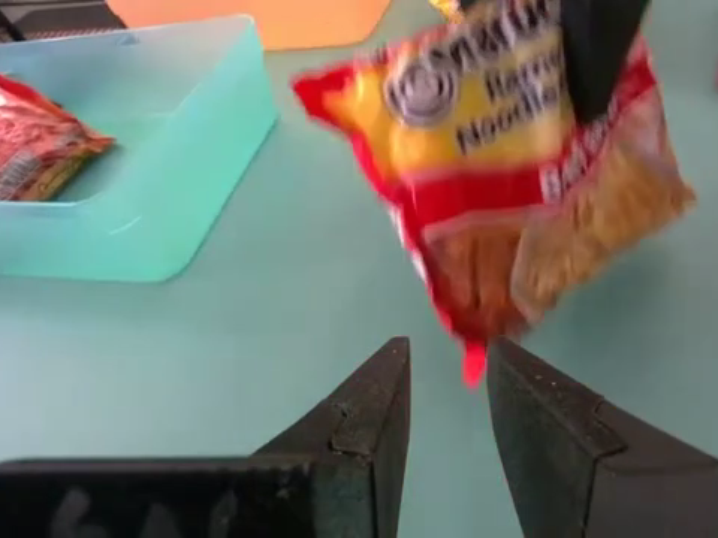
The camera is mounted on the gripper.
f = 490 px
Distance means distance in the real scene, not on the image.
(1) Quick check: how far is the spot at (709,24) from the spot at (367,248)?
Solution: 276mm
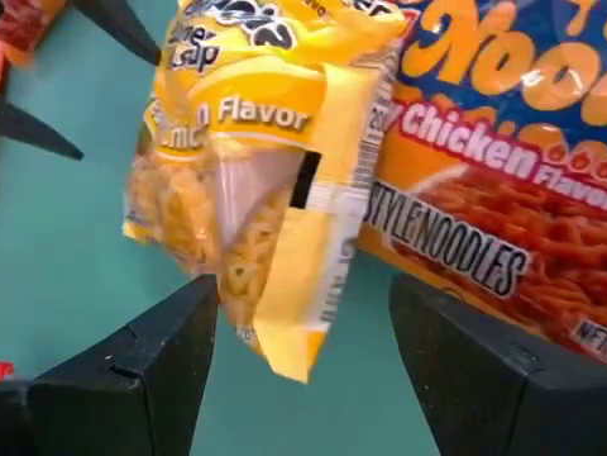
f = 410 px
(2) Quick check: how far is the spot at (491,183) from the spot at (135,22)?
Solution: 152mm
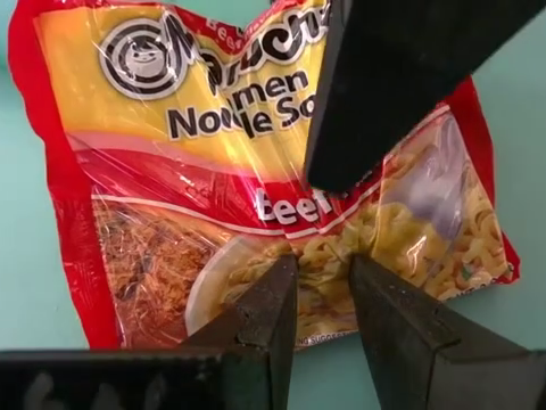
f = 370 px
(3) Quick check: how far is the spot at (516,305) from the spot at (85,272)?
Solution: 121mm
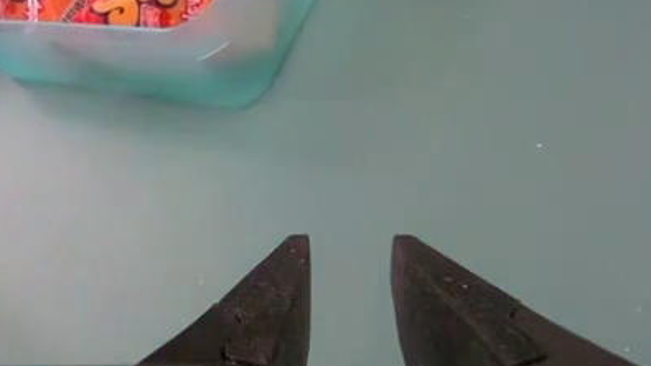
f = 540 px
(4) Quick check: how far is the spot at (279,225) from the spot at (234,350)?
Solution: 177mm
